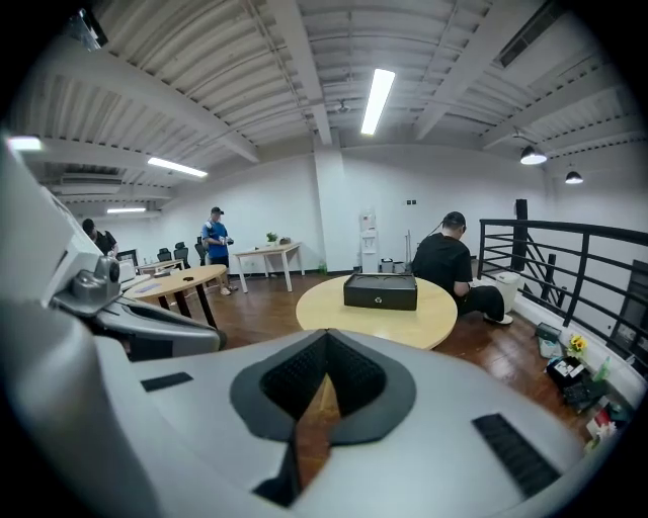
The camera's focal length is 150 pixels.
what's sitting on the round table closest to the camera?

a dark box with a lighter top is on the round table.

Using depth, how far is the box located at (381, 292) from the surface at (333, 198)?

2.71 metres

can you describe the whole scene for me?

it's a big indoor room with white walls, a ribbed white ceiling and a shiny brown wood floor. there are a few light wood tables, a black railing on the right with stuff piled on the floor beside it, and a few people around the room. part of a grey and white robot fills the foreground.

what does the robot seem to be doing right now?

it's not clear, but its gripper is facing a round table and doesn't seem to be holding anything.

